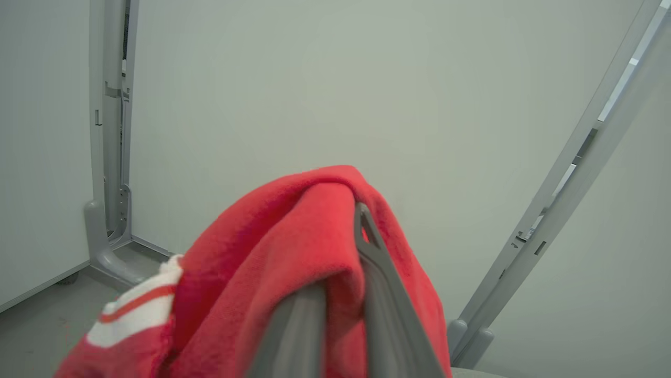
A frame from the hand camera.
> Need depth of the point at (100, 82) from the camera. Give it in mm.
523
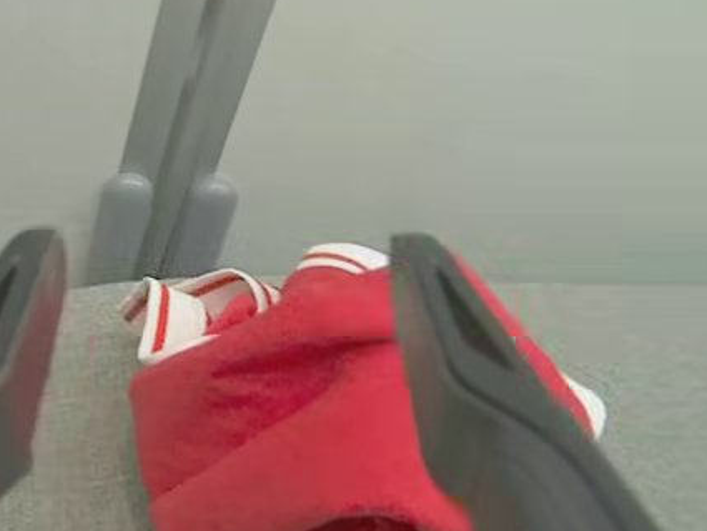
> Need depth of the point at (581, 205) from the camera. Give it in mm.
825
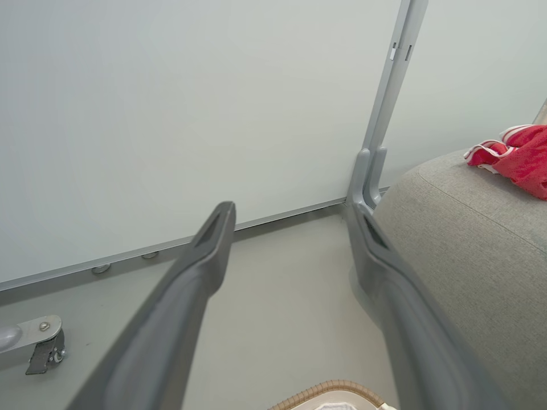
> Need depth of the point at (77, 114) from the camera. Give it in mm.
409
